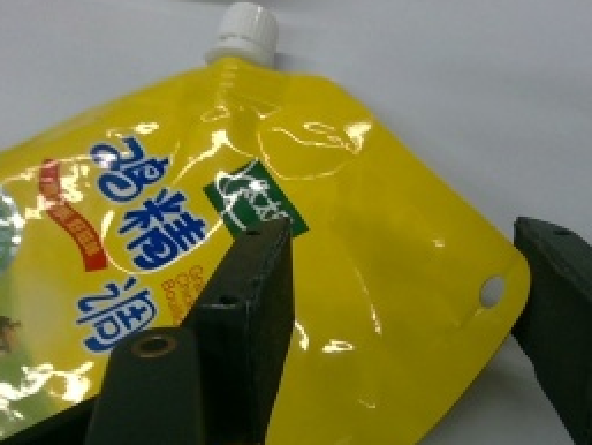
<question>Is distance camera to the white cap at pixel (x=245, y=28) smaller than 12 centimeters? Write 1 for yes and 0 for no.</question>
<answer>0</answer>
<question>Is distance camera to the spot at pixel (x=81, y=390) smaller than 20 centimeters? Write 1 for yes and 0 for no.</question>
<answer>1</answer>
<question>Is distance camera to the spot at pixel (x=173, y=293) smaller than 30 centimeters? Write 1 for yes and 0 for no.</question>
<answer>1</answer>
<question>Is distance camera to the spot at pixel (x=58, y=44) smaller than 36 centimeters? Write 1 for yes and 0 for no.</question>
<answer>1</answer>
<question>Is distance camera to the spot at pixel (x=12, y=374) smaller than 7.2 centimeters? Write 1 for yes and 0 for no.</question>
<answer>0</answer>
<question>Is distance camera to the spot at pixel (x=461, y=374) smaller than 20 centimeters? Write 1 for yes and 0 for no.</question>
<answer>1</answer>
